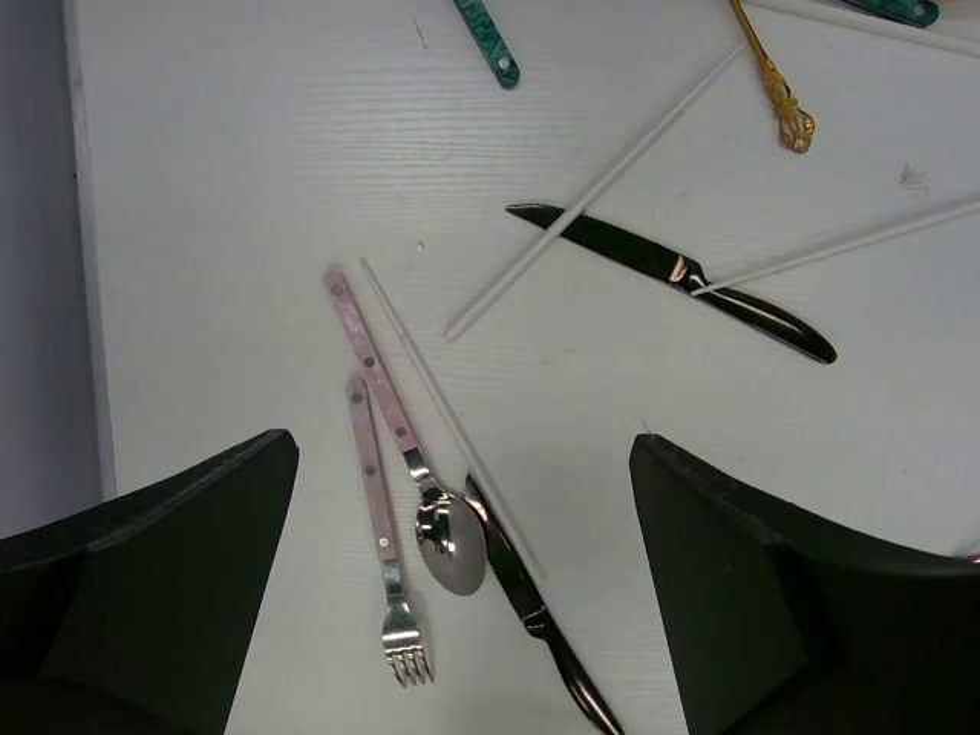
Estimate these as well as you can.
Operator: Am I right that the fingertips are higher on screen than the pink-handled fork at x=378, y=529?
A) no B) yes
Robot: B
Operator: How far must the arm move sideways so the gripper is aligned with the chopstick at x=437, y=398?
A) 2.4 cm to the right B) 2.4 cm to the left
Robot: B
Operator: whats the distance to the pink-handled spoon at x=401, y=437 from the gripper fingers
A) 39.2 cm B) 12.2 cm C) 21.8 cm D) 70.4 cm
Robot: C
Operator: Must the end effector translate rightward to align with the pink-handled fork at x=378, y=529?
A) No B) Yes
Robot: A
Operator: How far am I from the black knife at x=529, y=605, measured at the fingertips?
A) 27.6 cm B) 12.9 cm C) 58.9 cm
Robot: A
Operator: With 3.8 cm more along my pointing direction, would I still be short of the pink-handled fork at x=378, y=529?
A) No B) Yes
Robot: B
